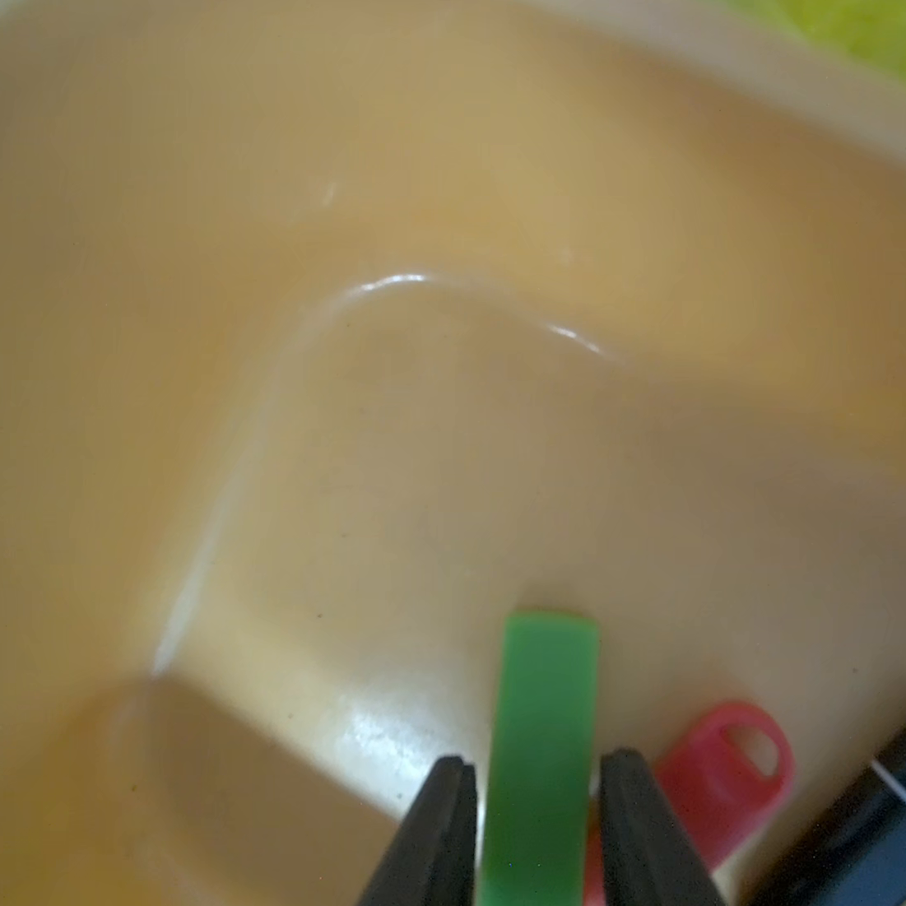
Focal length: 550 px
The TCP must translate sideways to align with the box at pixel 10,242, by 7.2 centimeters left.
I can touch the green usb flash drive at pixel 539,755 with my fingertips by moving 0.0 centimeters right, 0.7 centimeters up and 0.1 centimeters forward.
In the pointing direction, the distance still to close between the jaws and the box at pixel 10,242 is 1.6 centimeters.
